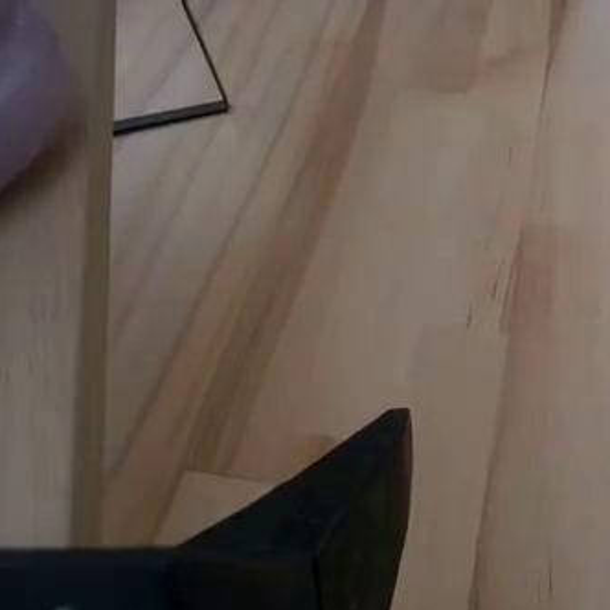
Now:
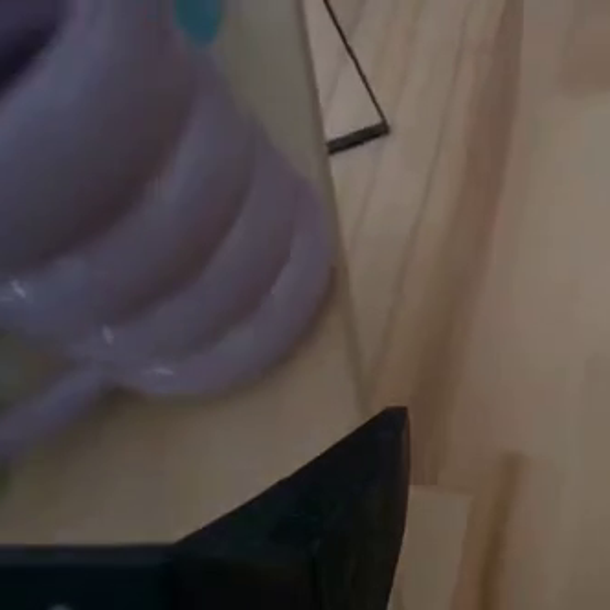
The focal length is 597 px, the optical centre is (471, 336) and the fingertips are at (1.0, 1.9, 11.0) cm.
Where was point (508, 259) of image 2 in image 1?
[343, 238]
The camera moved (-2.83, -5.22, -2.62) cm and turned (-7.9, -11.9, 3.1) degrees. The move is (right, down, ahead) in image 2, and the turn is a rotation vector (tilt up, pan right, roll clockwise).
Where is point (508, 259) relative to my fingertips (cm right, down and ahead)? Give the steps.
Same point in image 1: (343, 238)
Lens distortion: small
With the camera's turn undone = (343, 238) rotated by (7.9, 11.9, -3.1) degrees = (460, 158)
Parallax in y = 158 - 259 = -101 px
Pixels from centre = 158 - 336 = -178 px
Depth = (focal length × move down - pixels from centre × move ahead) / parallax = (597 × (-5.22) - (-178) × (-2.62)) / (-101) = (-3116.34 - 466.36) / (-101) = -3582.7 / (-101) = 35.5 cm
Right of the camera = (x - centre x) × depth / focal length = (508 - 471) × 35.5 / 597 = 2.2 cm
Down from the camera = (y - centre y) × depth / focal length = (259 - 336) × 35.5 / 597 = -4.6 cm
From the fingertips = (right, down, depth) - fingertips = (2.2, -4.6, 35.5) - (1.0, 1.9, 11.0) = (1.2, -6.5, 24.5) cm
Between the fingers? no
